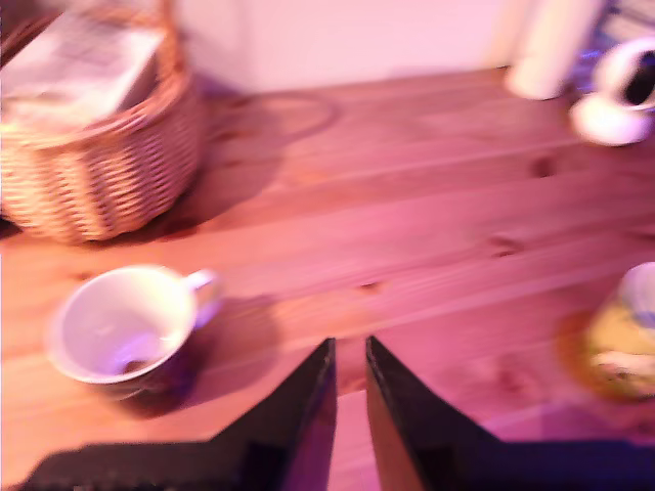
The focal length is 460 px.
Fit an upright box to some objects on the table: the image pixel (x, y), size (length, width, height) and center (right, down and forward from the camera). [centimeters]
white mug: [124, 331]; [12.7, 8.3, 8.0]; [-11.6, 6.2, 33.3] cm

